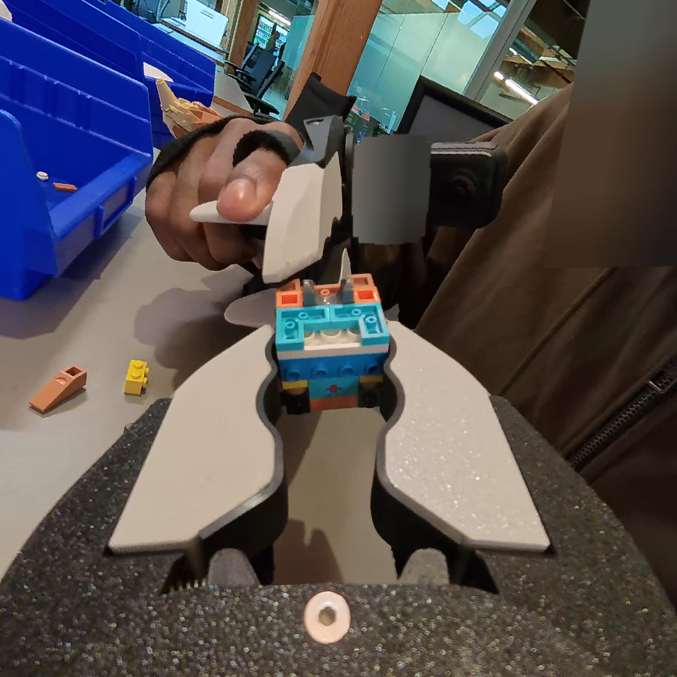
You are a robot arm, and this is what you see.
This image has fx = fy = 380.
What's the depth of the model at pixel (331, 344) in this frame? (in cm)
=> 11.2cm
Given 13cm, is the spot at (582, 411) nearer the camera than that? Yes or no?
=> no
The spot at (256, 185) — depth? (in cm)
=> 15.3cm
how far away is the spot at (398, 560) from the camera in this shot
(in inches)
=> 7.3in
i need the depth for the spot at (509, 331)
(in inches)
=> 11.5in
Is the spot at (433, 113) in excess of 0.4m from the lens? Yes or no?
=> yes
